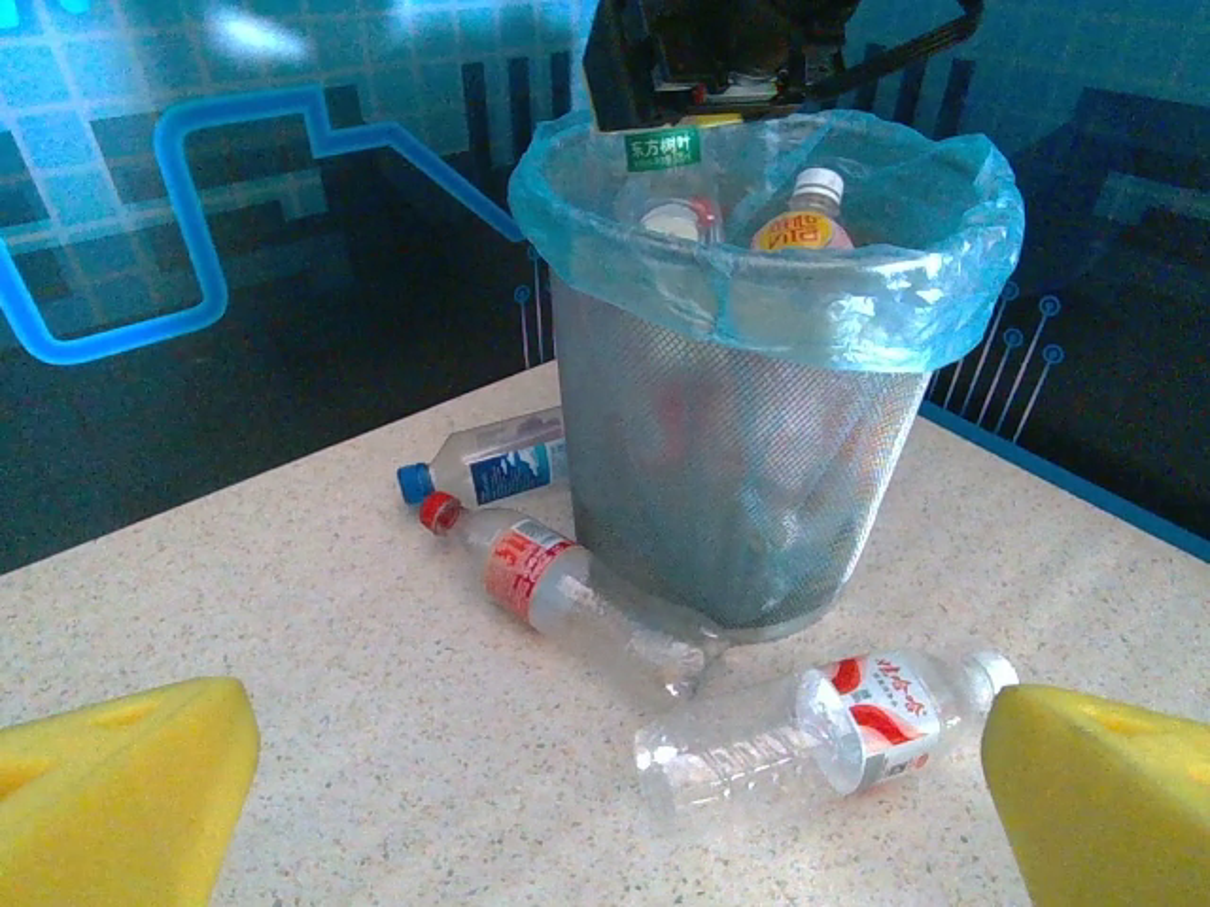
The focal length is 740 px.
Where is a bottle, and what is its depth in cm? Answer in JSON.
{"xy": [645, 641], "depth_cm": 44.7}
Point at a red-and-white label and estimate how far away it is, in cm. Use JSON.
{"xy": [889, 700], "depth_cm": 39.5}
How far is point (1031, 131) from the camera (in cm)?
58.7
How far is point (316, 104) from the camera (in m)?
0.53
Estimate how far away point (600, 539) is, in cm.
48.9
